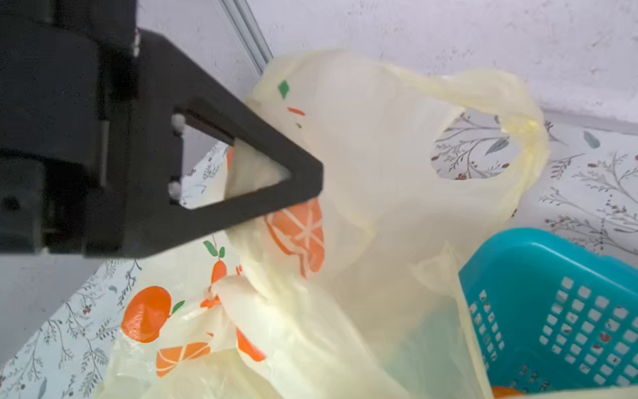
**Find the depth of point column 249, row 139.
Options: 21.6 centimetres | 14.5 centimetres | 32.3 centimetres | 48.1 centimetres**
14.5 centimetres

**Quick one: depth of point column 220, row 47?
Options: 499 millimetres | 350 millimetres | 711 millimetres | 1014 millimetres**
711 millimetres

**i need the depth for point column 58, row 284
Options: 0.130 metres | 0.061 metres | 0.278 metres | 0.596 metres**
0.596 metres

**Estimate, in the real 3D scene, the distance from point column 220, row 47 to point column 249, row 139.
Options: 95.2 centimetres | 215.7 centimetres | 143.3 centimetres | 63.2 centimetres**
63.2 centimetres

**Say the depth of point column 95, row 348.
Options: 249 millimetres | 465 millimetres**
465 millimetres

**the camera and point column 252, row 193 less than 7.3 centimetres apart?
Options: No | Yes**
No

